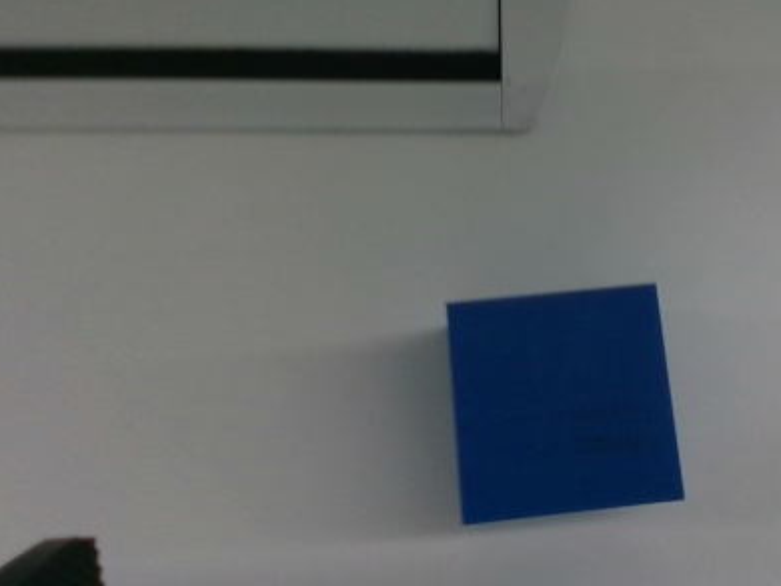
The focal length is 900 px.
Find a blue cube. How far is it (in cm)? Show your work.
Position in the image: (561, 385)
Opposite edges: (548, 294), (573, 511)
Apparent span = sqrt((573 - 548)^2 + (511 - 294)^2) = 218 px
Physical span ≈ 4.6 cm
Depth = focal length * physical span / apparent span = 900 * 4.6 / 218 = 19.0 cm
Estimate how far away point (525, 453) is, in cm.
19.5
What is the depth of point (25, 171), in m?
0.259
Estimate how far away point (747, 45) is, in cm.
26.0
